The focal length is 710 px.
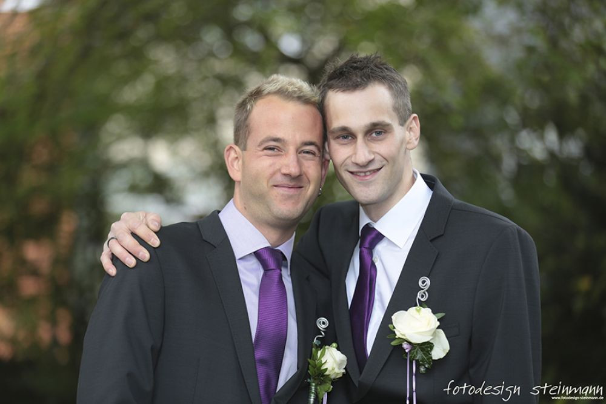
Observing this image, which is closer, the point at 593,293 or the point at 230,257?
the point at 230,257

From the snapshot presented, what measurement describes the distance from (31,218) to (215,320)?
5824mm

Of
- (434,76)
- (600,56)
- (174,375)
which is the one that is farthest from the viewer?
(434,76)

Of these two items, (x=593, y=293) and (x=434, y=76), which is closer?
(x=593, y=293)

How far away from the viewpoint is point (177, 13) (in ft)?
24.0

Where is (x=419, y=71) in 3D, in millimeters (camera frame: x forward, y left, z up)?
(7043, -1151, 1292)

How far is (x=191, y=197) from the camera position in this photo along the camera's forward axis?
927 centimetres

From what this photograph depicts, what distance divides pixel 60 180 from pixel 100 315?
5.38 metres

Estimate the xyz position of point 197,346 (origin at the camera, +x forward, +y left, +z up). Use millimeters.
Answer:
(3014, 446, -612)

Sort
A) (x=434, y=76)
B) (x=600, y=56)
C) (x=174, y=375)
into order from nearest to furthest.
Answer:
1. (x=174, y=375)
2. (x=600, y=56)
3. (x=434, y=76)

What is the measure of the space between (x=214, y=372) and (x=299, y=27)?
4840mm

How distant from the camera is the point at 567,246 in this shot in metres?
6.25

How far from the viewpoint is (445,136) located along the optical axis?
7.67m

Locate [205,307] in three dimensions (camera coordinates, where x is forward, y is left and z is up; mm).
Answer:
(3086, 425, -461)

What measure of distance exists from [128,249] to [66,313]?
643cm

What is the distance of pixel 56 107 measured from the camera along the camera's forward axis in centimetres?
735

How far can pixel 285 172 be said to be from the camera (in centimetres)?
331

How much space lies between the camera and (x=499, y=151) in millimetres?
7434

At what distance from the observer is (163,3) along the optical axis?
7008 mm

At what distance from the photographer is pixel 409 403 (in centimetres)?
305

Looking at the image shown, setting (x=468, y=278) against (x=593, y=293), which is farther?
(x=593, y=293)

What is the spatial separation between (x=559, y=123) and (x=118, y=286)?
15.4 ft

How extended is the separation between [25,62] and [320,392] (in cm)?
516
